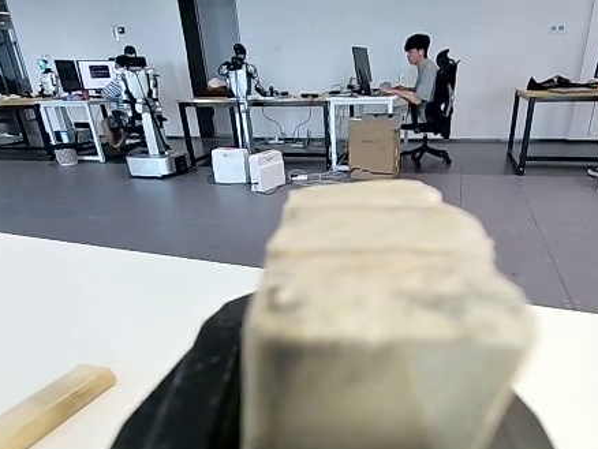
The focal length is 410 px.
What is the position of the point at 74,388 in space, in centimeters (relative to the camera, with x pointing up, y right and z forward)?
(-12.5, -16.9, 32.8)

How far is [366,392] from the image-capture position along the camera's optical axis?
5.2cm

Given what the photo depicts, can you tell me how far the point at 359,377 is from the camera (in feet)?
0.170

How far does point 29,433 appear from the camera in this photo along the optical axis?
0.295m

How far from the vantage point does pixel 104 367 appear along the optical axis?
0.351m

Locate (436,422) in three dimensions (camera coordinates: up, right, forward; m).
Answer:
(-0.027, 0.018, 0.052)

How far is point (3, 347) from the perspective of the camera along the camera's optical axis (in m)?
0.421

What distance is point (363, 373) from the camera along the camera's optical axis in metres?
0.052

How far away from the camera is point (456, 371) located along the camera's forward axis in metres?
0.050

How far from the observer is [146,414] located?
65 millimetres

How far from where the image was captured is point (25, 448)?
0.291 metres
